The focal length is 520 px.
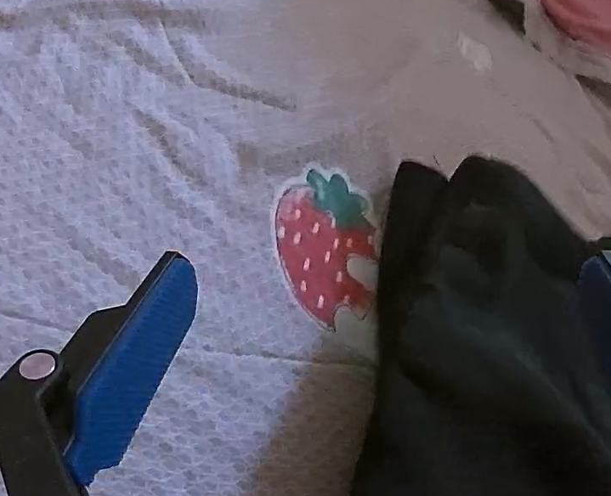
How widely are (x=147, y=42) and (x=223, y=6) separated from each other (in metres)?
0.055

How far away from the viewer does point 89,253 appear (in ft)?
0.505

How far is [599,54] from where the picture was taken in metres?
0.439

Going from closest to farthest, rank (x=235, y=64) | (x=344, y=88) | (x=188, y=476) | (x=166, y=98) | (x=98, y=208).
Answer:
(x=188, y=476)
(x=98, y=208)
(x=166, y=98)
(x=235, y=64)
(x=344, y=88)

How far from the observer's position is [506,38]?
402 mm

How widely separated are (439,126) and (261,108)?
0.112m

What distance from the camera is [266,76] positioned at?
234 mm

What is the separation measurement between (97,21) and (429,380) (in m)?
0.187

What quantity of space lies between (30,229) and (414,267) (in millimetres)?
133

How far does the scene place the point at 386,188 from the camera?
0.239 metres

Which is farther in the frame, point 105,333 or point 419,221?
point 419,221

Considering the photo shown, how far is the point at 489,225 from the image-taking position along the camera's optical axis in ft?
0.666

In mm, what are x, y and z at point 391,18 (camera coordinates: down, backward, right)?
(-148, -312, 54)

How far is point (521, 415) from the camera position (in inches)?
5.83

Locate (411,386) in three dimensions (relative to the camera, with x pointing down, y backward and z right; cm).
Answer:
(4.3, -15.3, 3.0)

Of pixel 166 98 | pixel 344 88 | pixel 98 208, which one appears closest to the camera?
pixel 98 208

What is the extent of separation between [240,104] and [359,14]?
127mm

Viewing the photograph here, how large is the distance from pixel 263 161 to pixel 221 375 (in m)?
0.092

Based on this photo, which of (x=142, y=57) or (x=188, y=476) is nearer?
(x=188, y=476)

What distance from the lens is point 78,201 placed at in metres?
0.160

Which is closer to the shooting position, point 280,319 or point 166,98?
point 280,319

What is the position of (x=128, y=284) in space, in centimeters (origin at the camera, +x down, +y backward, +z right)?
(1.3, -15.6, -5.5)

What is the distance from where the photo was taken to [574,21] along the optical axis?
432 mm
